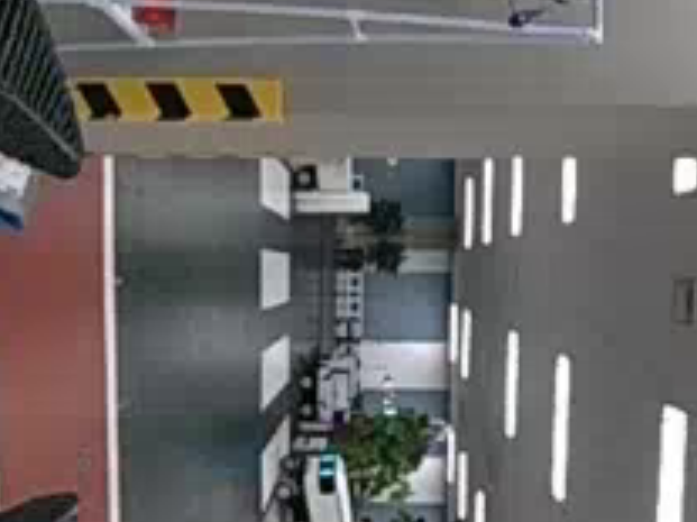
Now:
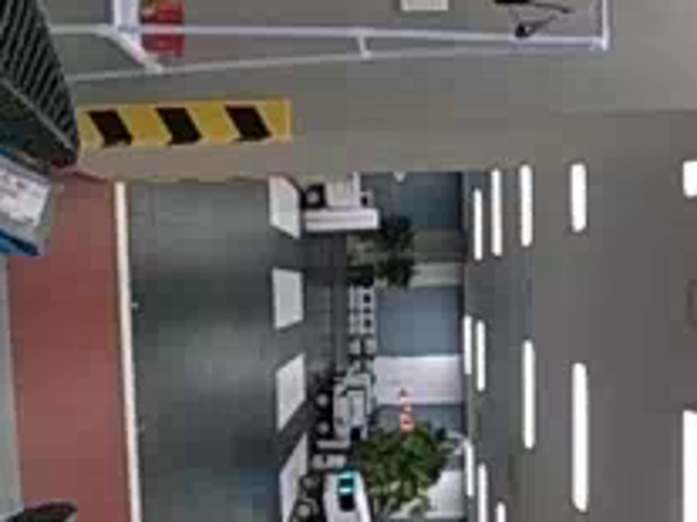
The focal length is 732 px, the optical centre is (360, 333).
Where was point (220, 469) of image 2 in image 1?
[201, 449]
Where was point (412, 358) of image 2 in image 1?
[398, 344]
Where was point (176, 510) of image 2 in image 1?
[156, 488]
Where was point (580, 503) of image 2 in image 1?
[559, 493]
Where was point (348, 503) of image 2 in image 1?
[328, 486]
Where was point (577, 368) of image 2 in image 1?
[561, 360]
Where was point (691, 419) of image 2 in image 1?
[671, 415]
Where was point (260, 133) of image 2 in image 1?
[251, 112]
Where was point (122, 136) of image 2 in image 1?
[111, 109]
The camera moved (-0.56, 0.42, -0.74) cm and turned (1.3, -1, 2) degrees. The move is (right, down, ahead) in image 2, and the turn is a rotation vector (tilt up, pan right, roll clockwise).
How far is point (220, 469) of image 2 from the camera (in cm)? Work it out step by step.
In image 1: (201, 449)
Lens distortion: small
Without the rotation = (201, 449) rotated by (-1.3, 1, -2) degrees = (218, 471)
Disparity in x = 218 - 220 = -2 px, too small to triangulate
Depth ≈ 452.8 cm
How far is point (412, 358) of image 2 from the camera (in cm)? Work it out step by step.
In image 1: (398, 344)
Lens distortion: small
Without the rotation = (398, 344) rotated by (-1.3, 1, -2) degrees = (411, 359)
Disparity in x = 411 - 412 = -1 px, too small to triangulate
Depth ≈ 1140.2 cm
